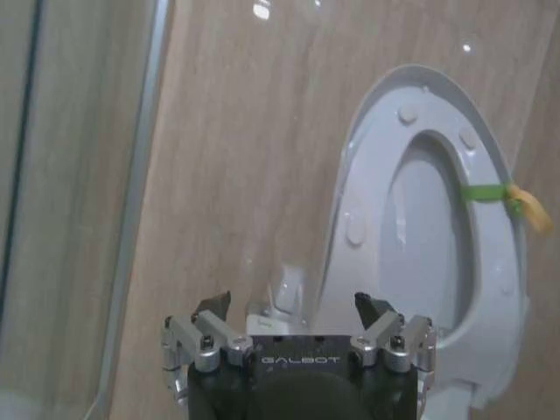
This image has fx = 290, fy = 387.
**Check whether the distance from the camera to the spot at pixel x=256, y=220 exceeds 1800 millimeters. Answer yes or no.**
No.

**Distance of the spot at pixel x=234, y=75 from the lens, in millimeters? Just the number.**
787

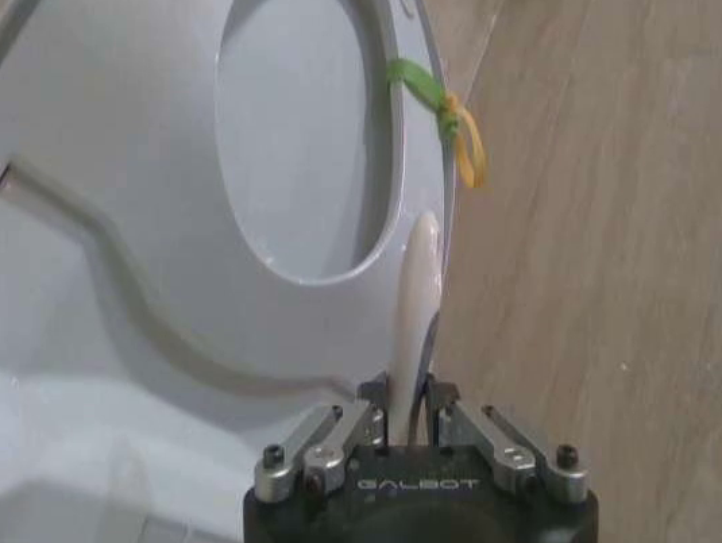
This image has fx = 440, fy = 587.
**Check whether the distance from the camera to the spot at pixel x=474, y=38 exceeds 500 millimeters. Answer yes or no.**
Yes.

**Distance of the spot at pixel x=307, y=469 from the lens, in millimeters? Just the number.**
135

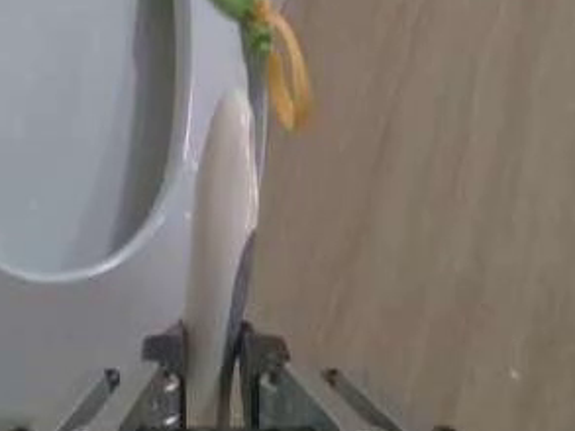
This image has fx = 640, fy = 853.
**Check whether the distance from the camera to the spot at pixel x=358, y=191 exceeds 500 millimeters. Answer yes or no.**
Yes.

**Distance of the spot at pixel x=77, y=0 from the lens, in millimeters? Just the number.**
456

